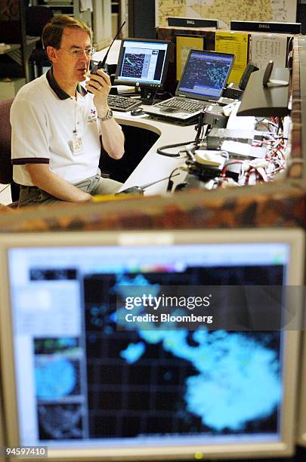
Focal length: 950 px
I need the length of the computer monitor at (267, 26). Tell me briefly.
About 0.34 m.
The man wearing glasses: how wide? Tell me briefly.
I'd estimate 0.41 m.
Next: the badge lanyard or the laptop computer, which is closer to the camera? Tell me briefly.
The badge lanyard, I think.
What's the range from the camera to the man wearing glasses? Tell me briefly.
Looks like 3.57 m.
